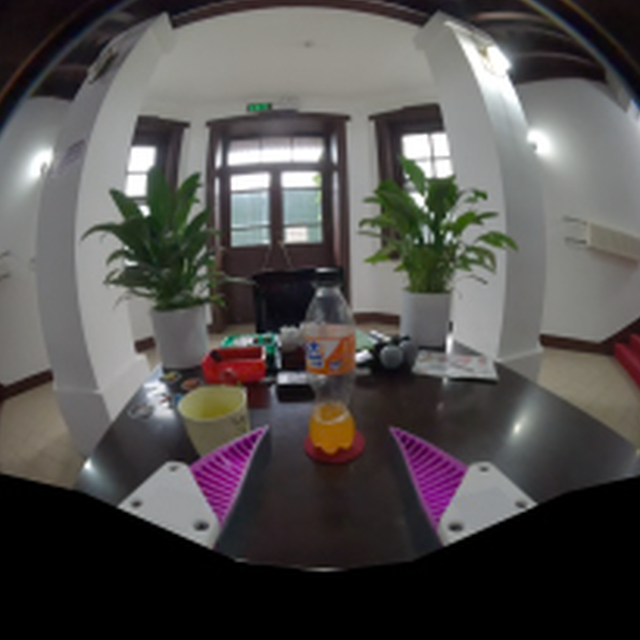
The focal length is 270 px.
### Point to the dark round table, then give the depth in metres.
(x=320, y=491), 0.28 meters

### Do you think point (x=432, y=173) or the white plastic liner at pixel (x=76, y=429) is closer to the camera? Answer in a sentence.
No white plastic liner in view, so I can't say.

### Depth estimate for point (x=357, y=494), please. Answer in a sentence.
Point (x=357, y=494) lies at roughly 0.27 meters from the camera.

